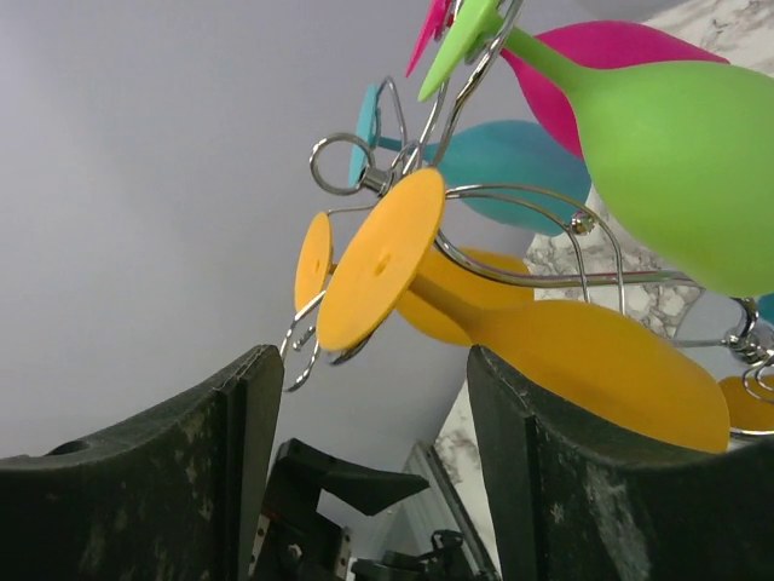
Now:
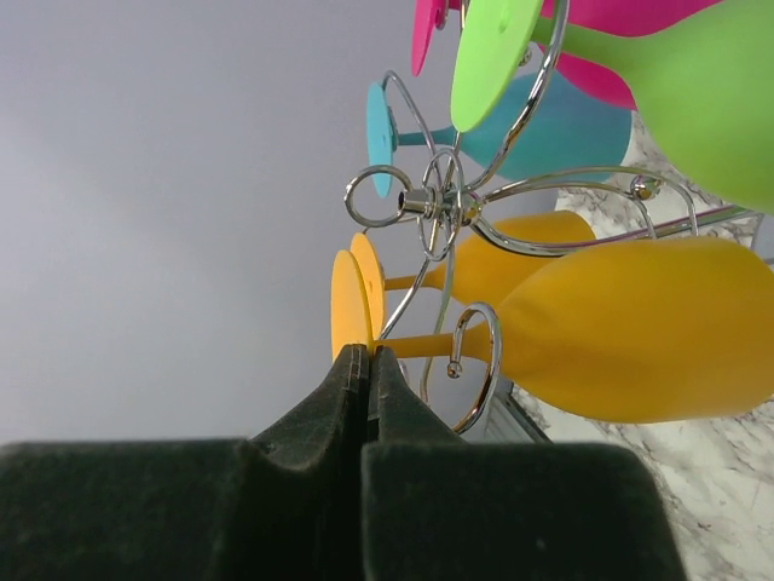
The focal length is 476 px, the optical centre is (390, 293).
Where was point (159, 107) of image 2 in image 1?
[172, 74]
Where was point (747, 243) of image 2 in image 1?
[672, 332]
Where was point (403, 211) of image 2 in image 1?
[361, 185]
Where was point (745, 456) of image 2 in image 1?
hidden
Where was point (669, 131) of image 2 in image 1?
[599, 154]
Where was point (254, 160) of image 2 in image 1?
[248, 149]
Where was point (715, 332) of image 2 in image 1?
[603, 338]
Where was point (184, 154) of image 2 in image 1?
[182, 124]
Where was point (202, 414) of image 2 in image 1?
[119, 383]
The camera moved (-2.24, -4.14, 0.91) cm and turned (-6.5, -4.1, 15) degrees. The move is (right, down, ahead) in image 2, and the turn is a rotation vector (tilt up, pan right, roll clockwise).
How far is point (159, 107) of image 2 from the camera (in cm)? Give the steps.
In image 1: (172, 74)
Lens distortion: small
With the camera's turn undone = (172, 74) rotated by (6.5, 4.1, -15) degrees = (145, 77)
Disparity in y = 77 - 107 = -30 px
Pixels from centre = 77 - 293 = -216 px
Depth = (focal length * move down - pixels from centre * move ahead) / disparity = (476 * (-4.14) - (-216) * 0.91) / (-30) = (-1970.64 - (-196.56)) / (-30) = -1774.08 / (-30) = 59.1 cm
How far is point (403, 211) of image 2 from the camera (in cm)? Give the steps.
In image 1: (361, 185)
Lens distortion: small
With the camera's turn undone = (361, 185) rotated by (6.5, 4.1, -15) degrees = (359, 135)
Disparity in y = 135 - 211 = -76 px
Pixels from centre = 135 - 293 = -158 px
Depth = (focal length * move down - pixels from centre * move ahead) / disparity = (476 * (-4.14) - (-158) * 0.91) / (-76) = (-1970.64 - (-143.78)) / (-76) = -1826.86 / (-76) = 24.0 cm
